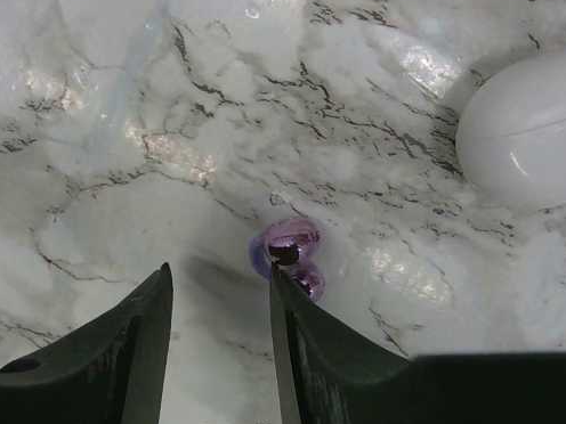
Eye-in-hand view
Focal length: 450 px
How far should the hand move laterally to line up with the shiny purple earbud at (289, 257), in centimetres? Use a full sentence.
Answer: For the fingers to line up with the shiny purple earbud at (289, 257), the hand should shift 2.3 cm to the right.
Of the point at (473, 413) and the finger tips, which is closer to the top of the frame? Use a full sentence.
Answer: The finger tips are closer to the top edge than the point at (473, 413).
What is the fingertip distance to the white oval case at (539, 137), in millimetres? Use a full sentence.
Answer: The Euclidean distance from the gripper fingertips to the white oval case at (539, 137) is 98 mm.
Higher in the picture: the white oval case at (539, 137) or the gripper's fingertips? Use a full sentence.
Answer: The white oval case at (539, 137) is higher in the picture.
